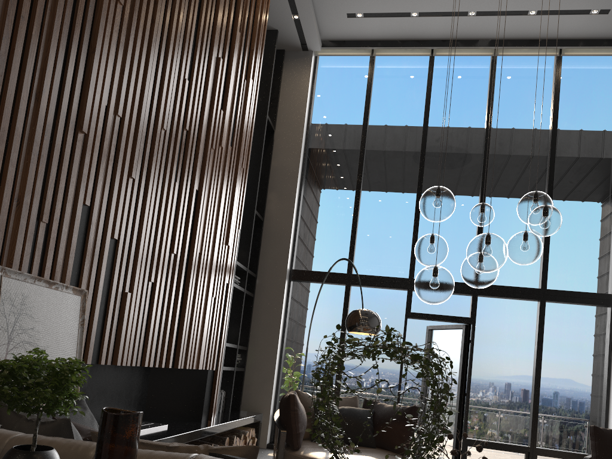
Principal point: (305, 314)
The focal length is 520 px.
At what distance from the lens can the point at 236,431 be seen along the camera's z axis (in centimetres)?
642

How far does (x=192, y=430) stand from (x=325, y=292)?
3.29 m

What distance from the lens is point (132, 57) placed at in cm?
350

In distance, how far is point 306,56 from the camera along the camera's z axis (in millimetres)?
7678

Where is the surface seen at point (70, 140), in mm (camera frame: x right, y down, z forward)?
(-1327, -985, 2952)

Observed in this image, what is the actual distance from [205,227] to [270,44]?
3748 millimetres

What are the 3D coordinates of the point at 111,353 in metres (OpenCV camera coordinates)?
(-1.33, 0.27, 3.58)

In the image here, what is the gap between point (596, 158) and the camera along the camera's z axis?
7042mm

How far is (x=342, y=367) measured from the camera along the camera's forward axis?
137 centimetres

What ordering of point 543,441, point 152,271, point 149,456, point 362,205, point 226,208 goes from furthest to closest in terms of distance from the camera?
1. point 362,205
2. point 543,441
3. point 226,208
4. point 152,271
5. point 149,456

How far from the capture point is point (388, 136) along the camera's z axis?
24.9ft

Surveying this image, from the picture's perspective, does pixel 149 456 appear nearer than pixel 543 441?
Yes

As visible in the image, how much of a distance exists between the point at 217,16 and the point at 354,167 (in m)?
3.28

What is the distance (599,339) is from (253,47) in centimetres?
557

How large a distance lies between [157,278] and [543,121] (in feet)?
19.5

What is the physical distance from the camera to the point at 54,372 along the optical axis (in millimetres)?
1466

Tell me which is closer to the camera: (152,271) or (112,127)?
(112,127)

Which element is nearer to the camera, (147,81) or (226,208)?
(147,81)

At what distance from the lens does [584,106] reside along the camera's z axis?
7.15 m

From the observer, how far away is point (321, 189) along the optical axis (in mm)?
7674

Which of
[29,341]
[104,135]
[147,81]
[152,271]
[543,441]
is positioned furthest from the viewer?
[543,441]

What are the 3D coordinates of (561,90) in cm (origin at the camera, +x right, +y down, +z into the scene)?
(353, -310, 723)

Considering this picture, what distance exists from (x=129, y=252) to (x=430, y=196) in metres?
2.11
